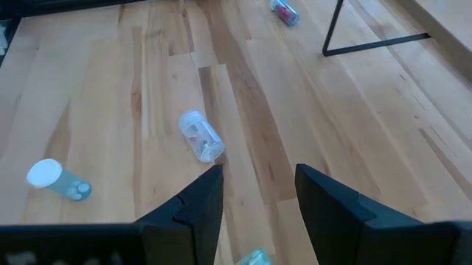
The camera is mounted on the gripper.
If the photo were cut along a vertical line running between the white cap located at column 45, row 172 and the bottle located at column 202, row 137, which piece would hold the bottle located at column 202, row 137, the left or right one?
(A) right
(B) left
A
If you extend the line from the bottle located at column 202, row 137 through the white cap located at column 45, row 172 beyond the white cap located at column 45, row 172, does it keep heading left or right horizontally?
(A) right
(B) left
B
